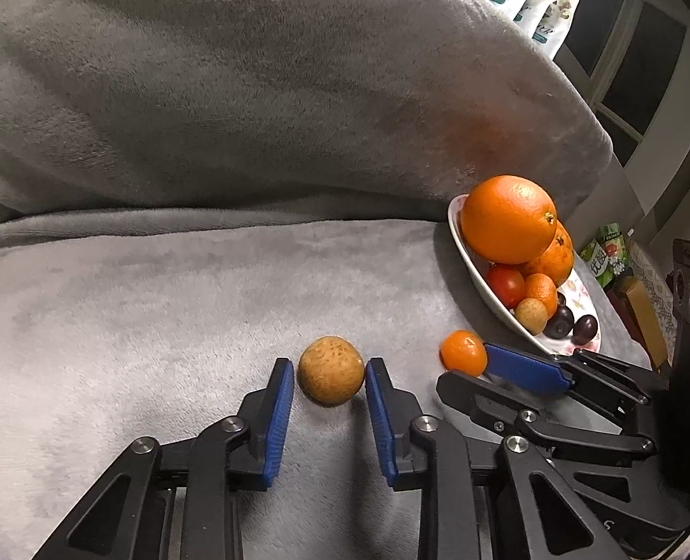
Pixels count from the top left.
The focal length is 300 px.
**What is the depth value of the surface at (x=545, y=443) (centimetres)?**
8.0 centimetres

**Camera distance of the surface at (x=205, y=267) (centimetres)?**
14.7 centimetres

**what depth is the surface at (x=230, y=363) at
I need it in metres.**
0.120 metres

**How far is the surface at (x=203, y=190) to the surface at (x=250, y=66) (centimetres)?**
8.0 centimetres

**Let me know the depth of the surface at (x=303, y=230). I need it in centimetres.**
19.1 centimetres

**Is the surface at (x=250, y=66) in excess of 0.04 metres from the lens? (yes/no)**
yes

